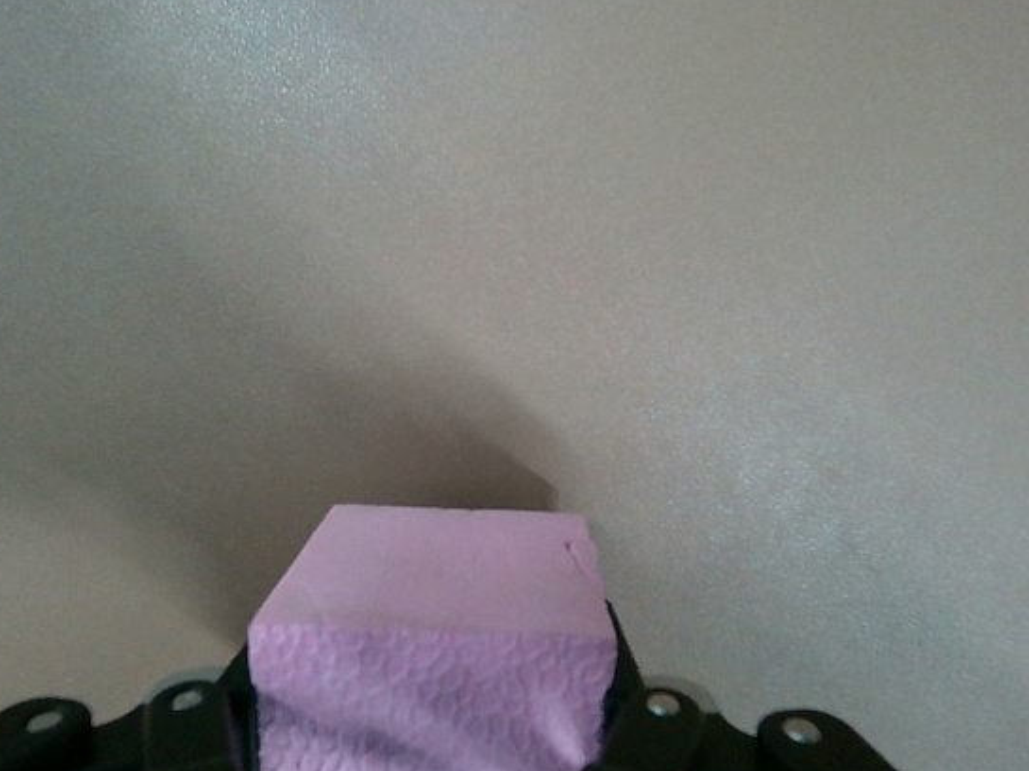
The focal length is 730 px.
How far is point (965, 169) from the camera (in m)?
0.175
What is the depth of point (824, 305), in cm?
18.0
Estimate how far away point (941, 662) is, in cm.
19.4
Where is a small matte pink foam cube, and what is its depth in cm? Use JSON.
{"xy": [433, 645], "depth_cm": 11.4}
